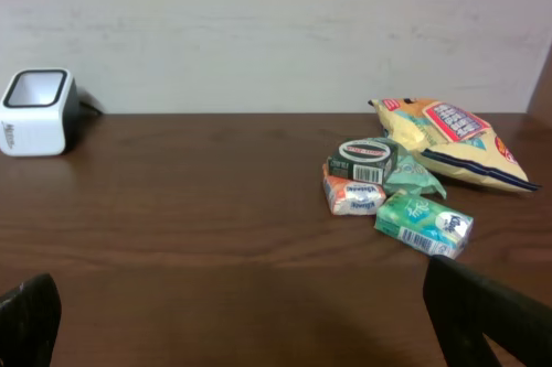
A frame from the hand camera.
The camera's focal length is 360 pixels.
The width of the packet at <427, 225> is 5 cm.
